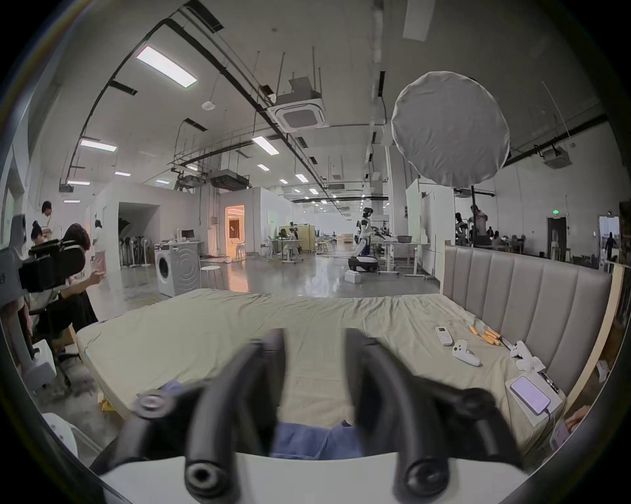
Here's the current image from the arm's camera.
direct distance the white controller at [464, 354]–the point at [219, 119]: 25.5 feet
